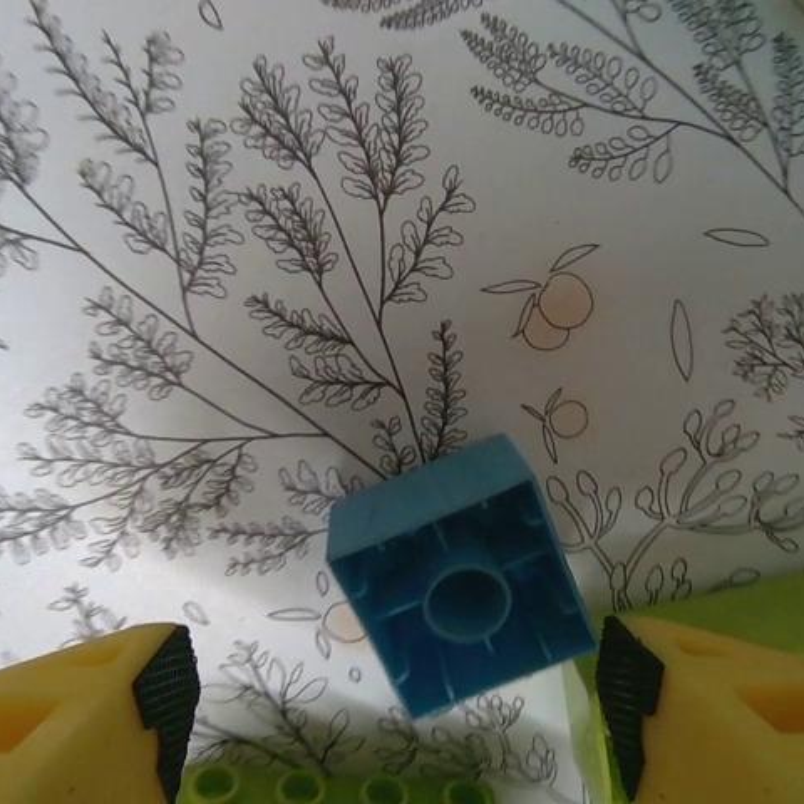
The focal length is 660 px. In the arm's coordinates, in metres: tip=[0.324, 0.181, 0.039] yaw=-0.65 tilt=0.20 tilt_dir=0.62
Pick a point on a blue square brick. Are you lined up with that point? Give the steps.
Blue square brick: pixel (443, 553)
Where the gripper would land: (395, 624)
Error right in the image ~ 0.007 m
Error up in the image ~ 0.012 m
Image right, in the arm's axes = (cos(yaw), sin(yaw)) = (cos(-0.65), sin(-0.65)) = (0.796, -0.605)
Image up, in the arm's axes = (-sin(yaw), cos(yaw)) = (0.605, 0.796)
Move = error right * image right + error up * image up = 0.007 * (0.796, -0.605) + 0.012 * (0.605, 0.796) = (0.013, 0.005) m
New position = tip + move = (0.324, 0.181) + (0.013, 0.005) = (0.337, 0.186) m
Length of the move = sqrt(0.013**2 + 0.005**2) = 0.014 m
Lined up (within 0.02 m)? 0.014 < 0.02, so yes
